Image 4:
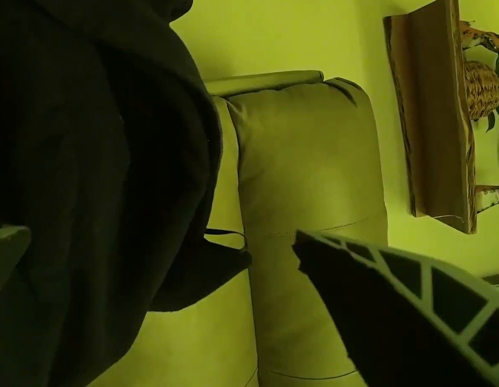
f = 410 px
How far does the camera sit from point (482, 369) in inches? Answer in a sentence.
From where the picture was taken, point (482, 369) is about 2.5 in away.
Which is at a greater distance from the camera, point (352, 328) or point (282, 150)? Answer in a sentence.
When point (352, 328) and point (282, 150) are compared by camera distance, the farther is point (282, 150).
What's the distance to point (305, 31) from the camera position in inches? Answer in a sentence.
In camera coordinates, point (305, 31) has a depth of 47.0 in.
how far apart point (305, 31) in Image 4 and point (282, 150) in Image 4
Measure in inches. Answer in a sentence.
Point (282, 150) in Image 4 lies at a distance from point (305, 31) in Image 4 of about 24.3 in.
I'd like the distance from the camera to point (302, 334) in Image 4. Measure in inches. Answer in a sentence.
Along the camera's viewing axis, point (302, 334) in Image 4 is 31.3 in out.
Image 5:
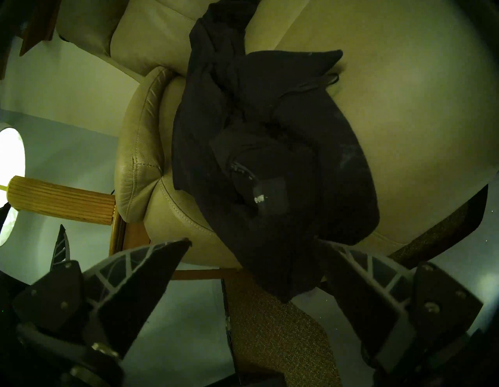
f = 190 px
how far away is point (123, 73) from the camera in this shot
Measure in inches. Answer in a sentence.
The camera sees point (123, 73) at a depth of 38.6 in.
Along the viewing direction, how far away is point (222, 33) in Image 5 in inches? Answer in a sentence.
The picture puts point (222, 33) in Image 5 at a depth of 13.5 in.
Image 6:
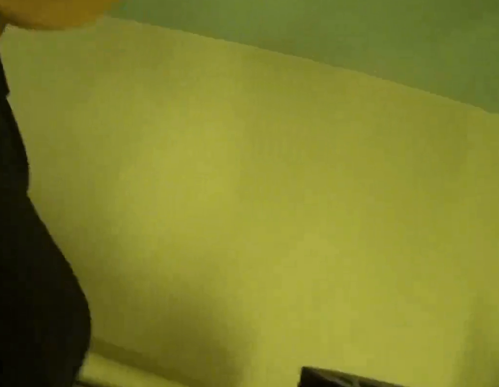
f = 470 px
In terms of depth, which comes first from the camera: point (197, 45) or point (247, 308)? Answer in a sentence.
Looking at point (197, 45) and point (247, 308), what sits nearer the lens is point (247, 308).
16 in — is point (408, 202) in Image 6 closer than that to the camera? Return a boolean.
False
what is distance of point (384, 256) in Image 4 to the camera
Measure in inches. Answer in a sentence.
The camera is separated from point (384, 256) in Image 4 by 3.9 in.
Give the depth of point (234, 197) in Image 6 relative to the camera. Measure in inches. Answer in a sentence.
Relative to the camera, point (234, 197) in Image 6 sits at a depth of 39.5 in.
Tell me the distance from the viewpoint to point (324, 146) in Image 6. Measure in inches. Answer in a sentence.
The distance from the camera to point (324, 146) in Image 6 is 41.6 in.
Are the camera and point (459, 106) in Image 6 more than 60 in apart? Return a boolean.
False
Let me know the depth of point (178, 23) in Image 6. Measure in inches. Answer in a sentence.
Measured from the camera, point (178, 23) in Image 6 is 44.6 in away.
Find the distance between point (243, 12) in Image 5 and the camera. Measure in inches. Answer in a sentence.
The estimated depth of point (243, 12) in Image 5 from the camera is 14.2 in.
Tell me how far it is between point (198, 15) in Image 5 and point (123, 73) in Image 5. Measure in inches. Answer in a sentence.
The vector from point (198, 15) in Image 5 to point (123, 73) in Image 5 has a length of 34.7 in.
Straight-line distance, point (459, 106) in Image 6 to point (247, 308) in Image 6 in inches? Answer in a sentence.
The actual distance between point (459, 106) in Image 6 and point (247, 308) in Image 6 is close to 25.6 in.
